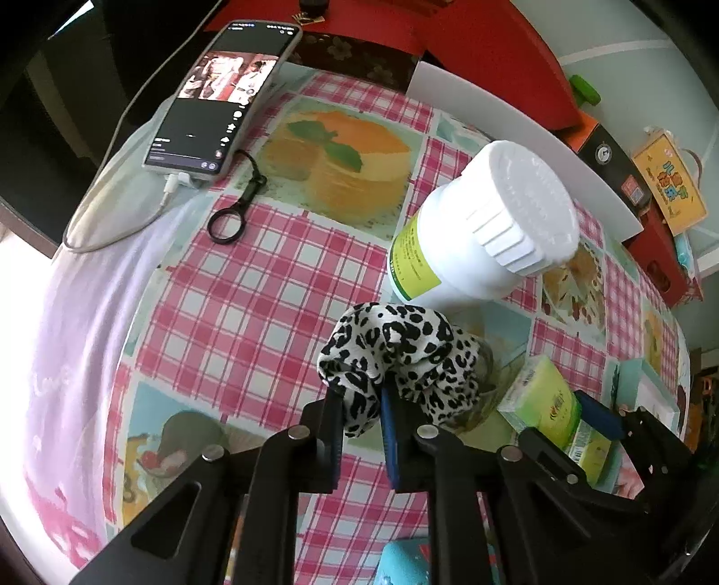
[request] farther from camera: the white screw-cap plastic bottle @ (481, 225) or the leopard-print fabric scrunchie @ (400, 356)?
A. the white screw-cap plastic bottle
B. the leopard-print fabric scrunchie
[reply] B. the leopard-print fabric scrunchie
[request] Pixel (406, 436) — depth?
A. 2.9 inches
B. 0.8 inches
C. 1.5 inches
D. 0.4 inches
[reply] A. 2.9 inches
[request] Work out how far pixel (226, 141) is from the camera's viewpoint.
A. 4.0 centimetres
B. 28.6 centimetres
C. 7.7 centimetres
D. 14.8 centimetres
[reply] D. 14.8 centimetres
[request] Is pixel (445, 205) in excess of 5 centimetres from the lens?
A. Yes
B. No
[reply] A. Yes
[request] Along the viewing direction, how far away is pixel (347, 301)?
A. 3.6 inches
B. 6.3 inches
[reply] B. 6.3 inches
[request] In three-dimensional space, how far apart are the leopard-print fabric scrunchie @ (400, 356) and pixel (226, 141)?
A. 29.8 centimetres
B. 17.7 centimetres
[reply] B. 17.7 centimetres
